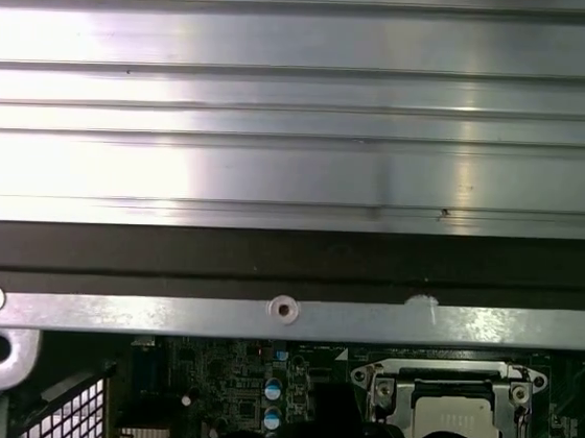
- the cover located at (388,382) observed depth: 20.8 cm
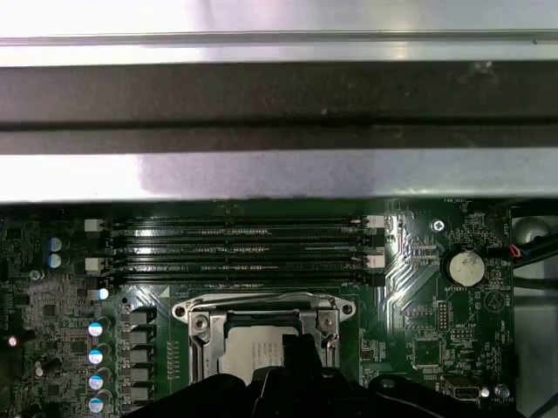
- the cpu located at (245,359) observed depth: 18.6 cm
